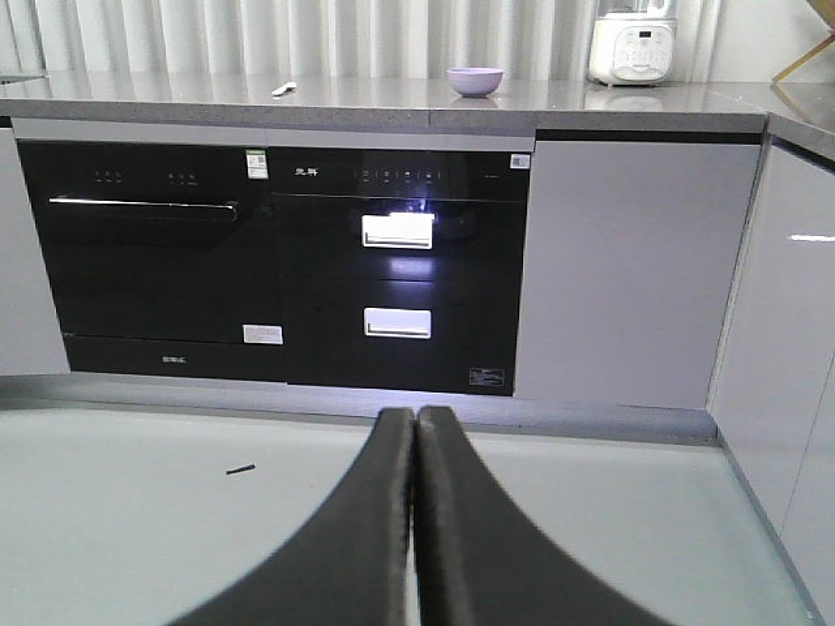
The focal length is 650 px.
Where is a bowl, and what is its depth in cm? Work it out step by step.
Pixel: (476, 81)
Endpoints: (450, 82), (500, 82)
Size in pixels = 500 - 450 = 50 px
True size ≈ 11.4 cm
Distance from the camera = focal length × true size / size in pixels = 650 × 11.4 / 50 = 148.2 cm
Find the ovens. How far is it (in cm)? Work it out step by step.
Pixel: (144, 261)
Endpoints: (46, 262), (521, 272)
Size in pixels = √((521 - 46)² + (272 - 262)²) = 475 px
True size ≈ 116.2 cm
Distance from the camera = focal length × true size / size in pixels = 650 × 116.2 / 475 = 159.0 cm
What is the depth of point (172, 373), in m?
1.730
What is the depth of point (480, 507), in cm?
8.3
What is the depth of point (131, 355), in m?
1.716
